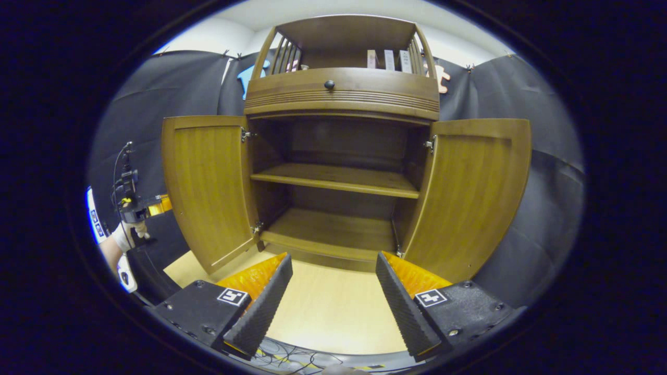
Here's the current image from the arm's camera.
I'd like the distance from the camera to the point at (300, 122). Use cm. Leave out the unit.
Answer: 73.1
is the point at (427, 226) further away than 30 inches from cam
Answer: No
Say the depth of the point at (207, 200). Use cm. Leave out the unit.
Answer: 36.8
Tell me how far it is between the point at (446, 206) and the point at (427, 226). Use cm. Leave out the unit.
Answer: 10.0
